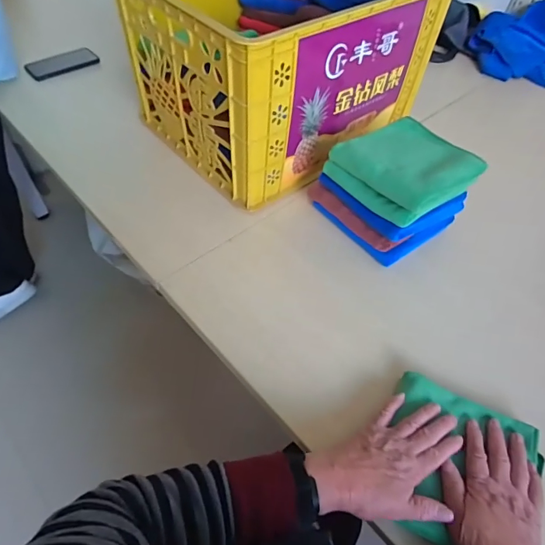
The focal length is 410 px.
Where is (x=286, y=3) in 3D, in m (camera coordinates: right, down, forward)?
(0.028, -0.520, 0.793)

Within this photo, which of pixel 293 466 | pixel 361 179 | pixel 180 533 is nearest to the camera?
pixel 180 533

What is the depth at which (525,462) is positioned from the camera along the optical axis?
17.98 inches

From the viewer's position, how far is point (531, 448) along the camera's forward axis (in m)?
0.471

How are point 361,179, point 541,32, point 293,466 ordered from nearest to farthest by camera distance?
point 293,466
point 361,179
point 541,32

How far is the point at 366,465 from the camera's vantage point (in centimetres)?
41.5

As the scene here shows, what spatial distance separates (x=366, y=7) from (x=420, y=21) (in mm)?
169

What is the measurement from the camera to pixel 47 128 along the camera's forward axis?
90.9cm

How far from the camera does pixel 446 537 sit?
0.406m

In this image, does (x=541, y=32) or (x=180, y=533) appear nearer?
(x=180, y=533)

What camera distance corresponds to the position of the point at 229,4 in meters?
0.886

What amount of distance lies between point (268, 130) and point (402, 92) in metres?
0.369

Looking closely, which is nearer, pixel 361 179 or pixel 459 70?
pixel 361 179

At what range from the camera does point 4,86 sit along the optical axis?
935 mm

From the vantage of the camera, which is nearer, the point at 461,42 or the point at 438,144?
the point at 438,144

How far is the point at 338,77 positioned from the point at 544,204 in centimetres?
86.0

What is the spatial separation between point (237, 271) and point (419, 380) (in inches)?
11.78

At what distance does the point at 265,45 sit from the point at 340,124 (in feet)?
0.834

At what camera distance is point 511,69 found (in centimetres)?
112.8

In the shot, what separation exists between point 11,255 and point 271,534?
132.1 centimetres

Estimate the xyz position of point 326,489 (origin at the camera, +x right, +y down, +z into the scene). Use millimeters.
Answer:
(51, 207, 391)

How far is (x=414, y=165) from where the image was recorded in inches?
23.65

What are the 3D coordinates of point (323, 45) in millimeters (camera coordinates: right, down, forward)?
(72, -319, 577)
